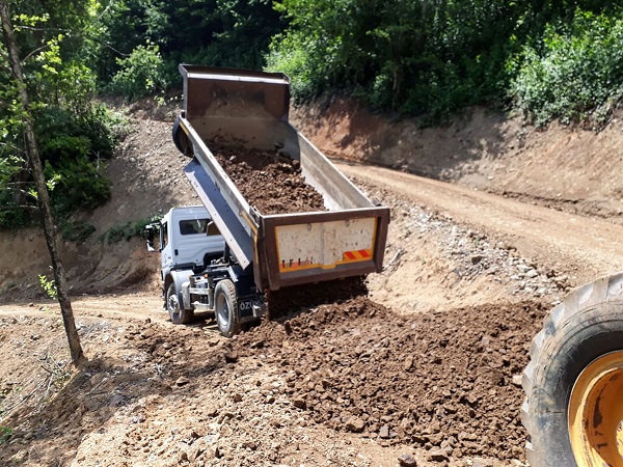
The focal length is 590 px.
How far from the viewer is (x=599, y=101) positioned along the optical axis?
46.0 ft

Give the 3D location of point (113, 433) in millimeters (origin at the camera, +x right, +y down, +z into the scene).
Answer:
(-1856, 1875, 5562)

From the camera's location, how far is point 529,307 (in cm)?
608

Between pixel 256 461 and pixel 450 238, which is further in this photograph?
pixel 450 238

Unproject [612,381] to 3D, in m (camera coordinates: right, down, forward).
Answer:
(1.46, 0.72, 2.87)

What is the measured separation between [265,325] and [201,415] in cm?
235

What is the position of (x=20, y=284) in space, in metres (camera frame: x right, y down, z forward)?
(-9.00, 1.59, 18.31)

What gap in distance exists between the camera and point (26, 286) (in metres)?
18.0

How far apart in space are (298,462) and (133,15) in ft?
132

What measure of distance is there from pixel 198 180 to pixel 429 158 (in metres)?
11.1

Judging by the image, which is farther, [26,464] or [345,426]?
[26,464]

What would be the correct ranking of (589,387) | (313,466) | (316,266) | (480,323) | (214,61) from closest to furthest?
(589,387) < (313,466) < (480,323) < (316,266) < (214,61)

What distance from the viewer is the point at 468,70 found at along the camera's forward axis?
19141 mm

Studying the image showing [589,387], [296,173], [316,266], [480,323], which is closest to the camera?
[589,387]

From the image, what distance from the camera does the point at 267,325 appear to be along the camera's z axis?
7.57 m

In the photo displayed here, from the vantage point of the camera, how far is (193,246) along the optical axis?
420 inches

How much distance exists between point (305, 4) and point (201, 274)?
13.9 meters

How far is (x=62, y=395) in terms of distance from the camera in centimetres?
724

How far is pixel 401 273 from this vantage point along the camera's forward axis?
1098 cm

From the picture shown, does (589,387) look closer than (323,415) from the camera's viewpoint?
Yes

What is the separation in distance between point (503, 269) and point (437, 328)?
3.55m

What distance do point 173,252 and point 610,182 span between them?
9.17 m

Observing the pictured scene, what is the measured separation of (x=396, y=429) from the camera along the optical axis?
180 inches
